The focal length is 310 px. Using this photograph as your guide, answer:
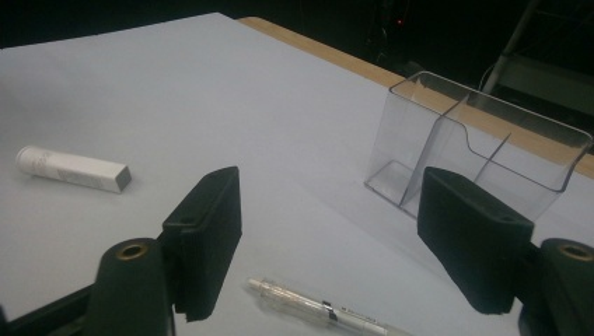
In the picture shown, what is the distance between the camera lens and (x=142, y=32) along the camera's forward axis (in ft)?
1.808

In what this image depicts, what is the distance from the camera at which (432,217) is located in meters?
0.089

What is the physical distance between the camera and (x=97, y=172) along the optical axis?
0.256 m

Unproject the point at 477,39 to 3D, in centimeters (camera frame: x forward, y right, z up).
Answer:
(161.7, 96.3, 68.5)

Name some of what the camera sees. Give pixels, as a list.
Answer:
- clear pen (318, 307)

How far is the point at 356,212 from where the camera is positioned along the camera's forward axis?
10.70 inches

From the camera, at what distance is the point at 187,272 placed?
6.3 centimetres

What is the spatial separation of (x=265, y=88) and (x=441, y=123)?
0.900 ft

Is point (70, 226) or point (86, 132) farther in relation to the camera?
point (86, 132)

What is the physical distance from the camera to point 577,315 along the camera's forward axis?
0.155ft

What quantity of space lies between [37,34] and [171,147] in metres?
0.479

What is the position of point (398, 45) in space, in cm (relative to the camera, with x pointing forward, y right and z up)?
(208.7, 69.9, 84.2)

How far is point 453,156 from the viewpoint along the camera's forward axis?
0.216 metres

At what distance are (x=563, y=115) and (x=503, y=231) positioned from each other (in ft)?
7.344

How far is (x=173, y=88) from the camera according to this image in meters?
0.410

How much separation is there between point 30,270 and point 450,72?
207.5 cm

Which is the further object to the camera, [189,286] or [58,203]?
[58,203]

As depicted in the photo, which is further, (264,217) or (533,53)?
(533,53)
